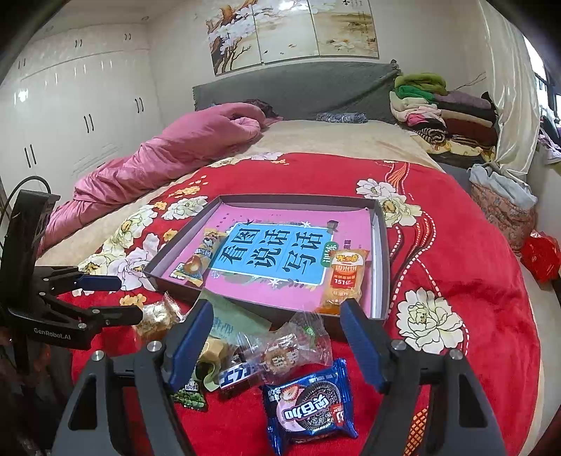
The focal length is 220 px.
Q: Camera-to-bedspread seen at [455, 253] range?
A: 8.9 in
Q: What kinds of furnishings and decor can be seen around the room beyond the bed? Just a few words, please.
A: White wardrobe, wall pictures, pale curtain
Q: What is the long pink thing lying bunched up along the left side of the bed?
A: A pink blanket or quilt
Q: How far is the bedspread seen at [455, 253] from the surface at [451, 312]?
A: 3.6 in
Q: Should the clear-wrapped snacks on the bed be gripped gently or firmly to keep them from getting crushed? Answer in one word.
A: Gently
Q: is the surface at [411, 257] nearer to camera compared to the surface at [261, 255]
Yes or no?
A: yes
